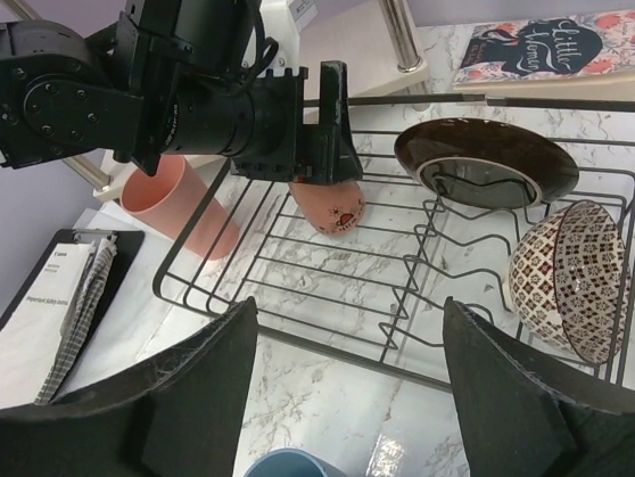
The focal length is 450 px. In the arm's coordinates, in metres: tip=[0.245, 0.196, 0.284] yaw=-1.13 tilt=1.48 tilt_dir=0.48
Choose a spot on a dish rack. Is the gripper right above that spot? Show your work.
Dish rack: pixel (355, 297)
Spot straight below the gripper: (472, 453)
Gap right in the picture ≈ -0.097 m
Gap up in the picture ≈ 0.158 m
Picture right, in the arm's axes = (cos(yaw), sin(yaw)) = (cos(-1.13), sin(-1.13)) = (0.427, -0.904)
Picture up, in the arm's axes = (-sin(yaw), cos(yaw)) = (0.904, 0.427)
Move = gap right × picture right + gap up × picture up = -0.097 × (0.427, -0.904) + 0.158 × (0.904, 0.427) = (0.101, 0.155) m
Goal = tip + move = (0.245, 0.196) + (0.101, 0.155) = (0.346, 0.351) m
Length of the move = √(0.101² + 0.155²) = 0.185 m
Lined up (within 0.02 m)? 0.185 ≥ 0.02, so no
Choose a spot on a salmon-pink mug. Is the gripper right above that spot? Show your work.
Salmon-pink mug: pixel (164, 200)
Spot straight below the gripper: (472, 453)
Gap right in the picture ≈ -0.260 m
Gap up in the picture ≈ 0.240 m
Picture right, in the arm's axes = (cos(yaw), sin(yaw)) = (cos(-1.13), sin(-1.13)) = (0.427, -0.904)
Picture up, in the arm's axes = (-sin(yaw), cos(yaw)) = (0.904, 0.427)
Move = gap right × picture right + gap up × picture up = -0.260 × (0.427, -0.904) + 0.240 × (0.904, 0.427) = (0.106, 0.338) m
Goal = tip + move = (0.245, 0.196) + (0.106, 0.338) = (0.351, 0.534) m
Length of the move = √(0.106² + 0.338²) = 0.354 m
Lined up (within 0.02 m)? 0.354 ≥ 0.02, so no
